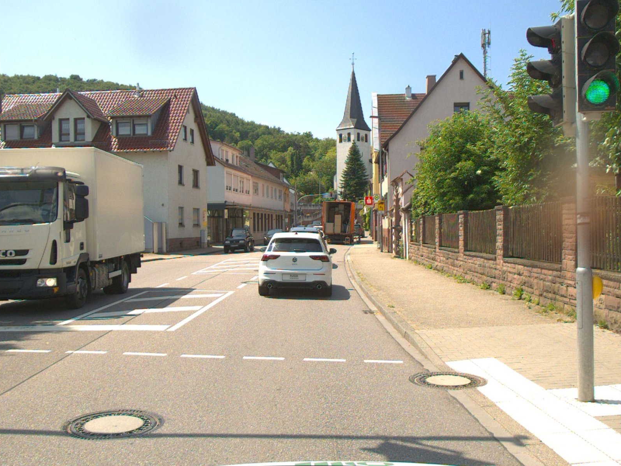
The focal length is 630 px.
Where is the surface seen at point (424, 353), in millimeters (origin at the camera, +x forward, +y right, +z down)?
(7889, 1438, 1451)

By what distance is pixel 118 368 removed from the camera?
22.5ft

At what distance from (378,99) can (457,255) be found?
155 feet

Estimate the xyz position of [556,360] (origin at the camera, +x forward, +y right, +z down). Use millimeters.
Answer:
(7028, 2758, 1364)

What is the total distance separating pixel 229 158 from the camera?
62644 millimetres

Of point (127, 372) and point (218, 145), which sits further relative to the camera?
point (218, 145)

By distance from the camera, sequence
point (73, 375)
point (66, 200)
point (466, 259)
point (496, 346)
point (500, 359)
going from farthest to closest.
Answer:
point (466, 259), point (66, 200), point (496, 346), point (500, 359), point (73, 375)

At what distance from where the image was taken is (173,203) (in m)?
44.5

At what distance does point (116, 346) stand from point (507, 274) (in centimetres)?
836

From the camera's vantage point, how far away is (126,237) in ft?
48.7

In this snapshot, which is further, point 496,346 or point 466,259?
point 466,259

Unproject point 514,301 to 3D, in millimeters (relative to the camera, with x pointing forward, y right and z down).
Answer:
(11834, 3841, 1239)

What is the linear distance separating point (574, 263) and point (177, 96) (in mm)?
41368

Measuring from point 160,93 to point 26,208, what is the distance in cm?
3668

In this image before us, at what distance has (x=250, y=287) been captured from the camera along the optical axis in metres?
16.5

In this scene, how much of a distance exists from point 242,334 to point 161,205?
35936 mm

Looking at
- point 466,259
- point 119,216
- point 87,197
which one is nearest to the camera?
point 87,197

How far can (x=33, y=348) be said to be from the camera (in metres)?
8.06

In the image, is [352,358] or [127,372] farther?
[352,358]

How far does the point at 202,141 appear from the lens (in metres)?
51.1

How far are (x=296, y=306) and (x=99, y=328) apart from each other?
4258 millimetres

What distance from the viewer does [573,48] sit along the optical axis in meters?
5.57

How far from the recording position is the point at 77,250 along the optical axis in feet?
39.0
